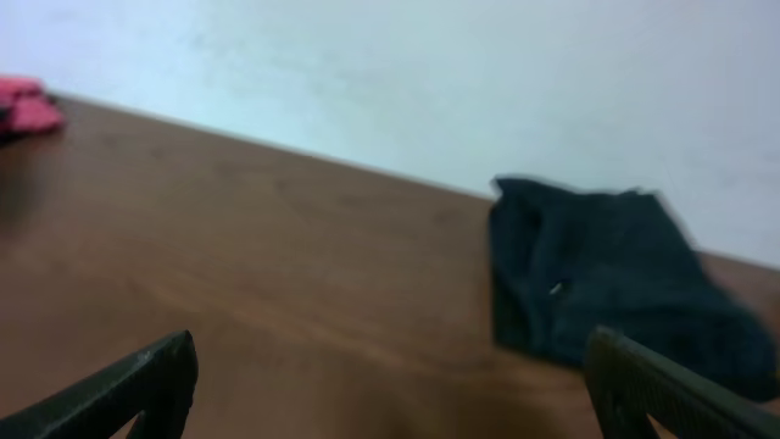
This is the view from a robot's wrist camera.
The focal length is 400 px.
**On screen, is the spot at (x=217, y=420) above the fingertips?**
no

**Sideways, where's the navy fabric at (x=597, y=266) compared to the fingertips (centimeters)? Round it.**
23 right

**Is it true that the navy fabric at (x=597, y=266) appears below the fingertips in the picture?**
no

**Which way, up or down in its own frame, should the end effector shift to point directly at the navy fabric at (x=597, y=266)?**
down

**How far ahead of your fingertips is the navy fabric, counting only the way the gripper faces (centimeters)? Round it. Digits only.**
31

